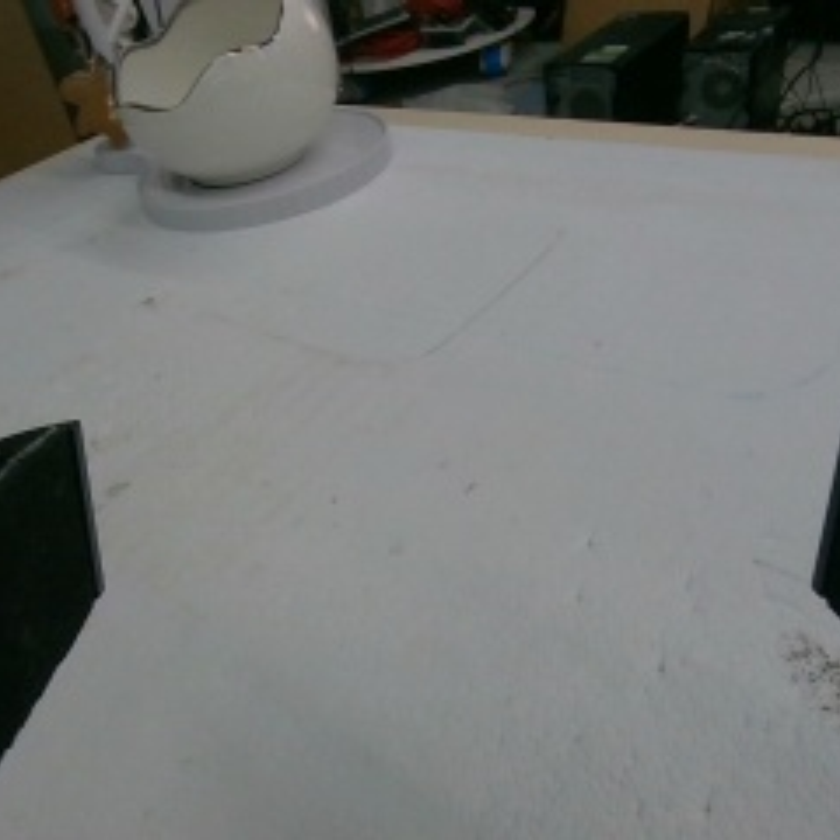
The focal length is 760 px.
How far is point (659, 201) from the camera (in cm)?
37.1
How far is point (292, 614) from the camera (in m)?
0.215
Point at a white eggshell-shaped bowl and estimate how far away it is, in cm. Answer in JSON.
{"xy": [229, 85], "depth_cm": 40.0}
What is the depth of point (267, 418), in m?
0.291
